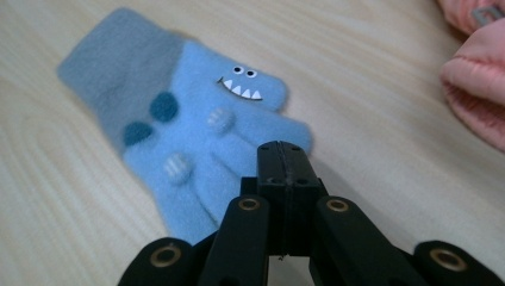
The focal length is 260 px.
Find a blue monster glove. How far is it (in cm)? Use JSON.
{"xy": [185, 106], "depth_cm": 13.1}
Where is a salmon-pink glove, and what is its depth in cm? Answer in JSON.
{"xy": [472, 74], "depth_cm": 9.3}
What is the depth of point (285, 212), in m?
0.074
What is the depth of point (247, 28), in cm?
14.9
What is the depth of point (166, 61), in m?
0.141
